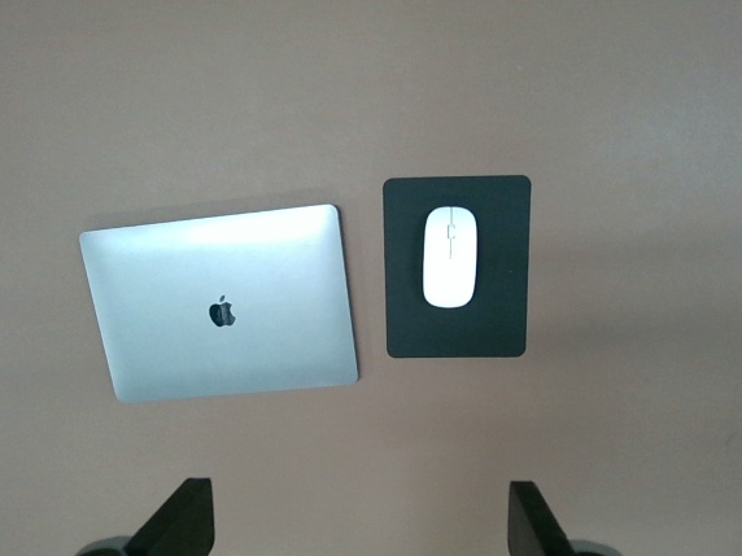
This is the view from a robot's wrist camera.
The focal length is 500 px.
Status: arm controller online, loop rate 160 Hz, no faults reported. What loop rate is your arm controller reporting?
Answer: 160 Hz
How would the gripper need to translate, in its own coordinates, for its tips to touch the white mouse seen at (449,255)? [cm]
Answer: right by 7.2, up by 9.4, forward by 39.6
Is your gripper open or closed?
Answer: Open
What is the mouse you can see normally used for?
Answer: Controlling a computer's pointer
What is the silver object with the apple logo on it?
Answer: A closed laptop
